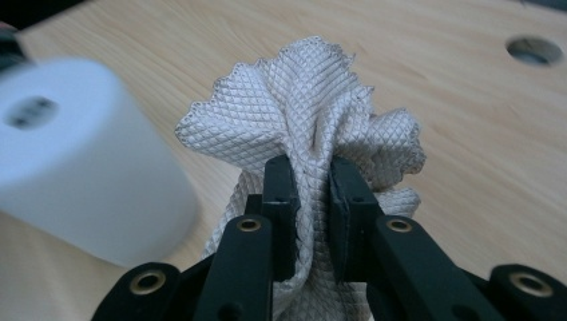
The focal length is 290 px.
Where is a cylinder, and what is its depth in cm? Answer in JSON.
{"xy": [80, 166], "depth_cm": 13.0}
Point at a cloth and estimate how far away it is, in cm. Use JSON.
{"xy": [314, 126], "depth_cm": 10.3}
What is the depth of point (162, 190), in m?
0.19
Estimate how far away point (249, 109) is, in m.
0.11
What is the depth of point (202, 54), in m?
0.35
